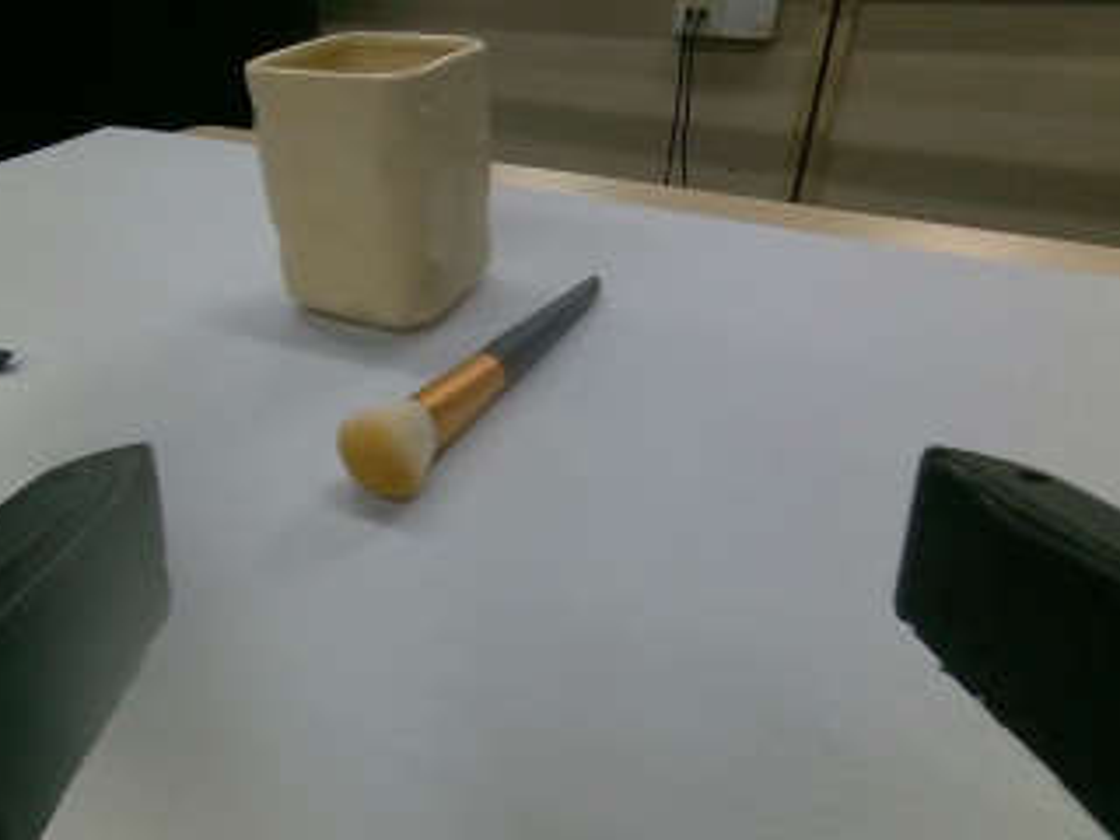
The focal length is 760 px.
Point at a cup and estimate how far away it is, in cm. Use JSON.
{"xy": [365, 96], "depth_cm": 27.5}
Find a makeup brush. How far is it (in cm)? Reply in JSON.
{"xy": [397, 435], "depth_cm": 23.5}
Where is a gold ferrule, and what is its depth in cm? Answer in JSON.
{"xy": [463, 390], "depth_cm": 27.1}
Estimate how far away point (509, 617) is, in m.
0.207
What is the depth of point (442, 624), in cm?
20.6
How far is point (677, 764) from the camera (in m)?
0.170
